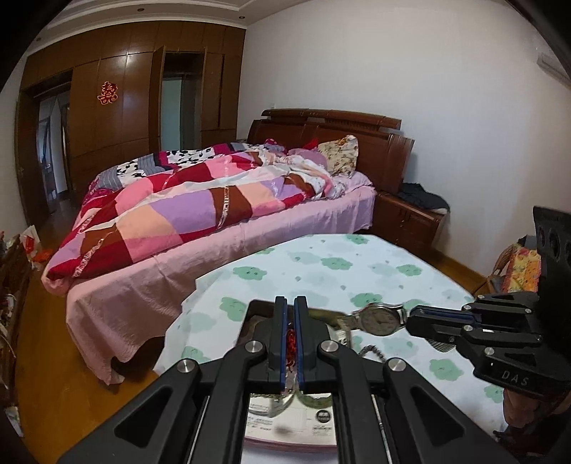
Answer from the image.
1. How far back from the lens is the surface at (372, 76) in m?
Roughly 1.44 m.
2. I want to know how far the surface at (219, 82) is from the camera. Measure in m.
The depth is 2.47 m.
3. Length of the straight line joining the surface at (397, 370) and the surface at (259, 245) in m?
Around 0.88 m.
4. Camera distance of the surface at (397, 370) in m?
Roughly 0.06 m.
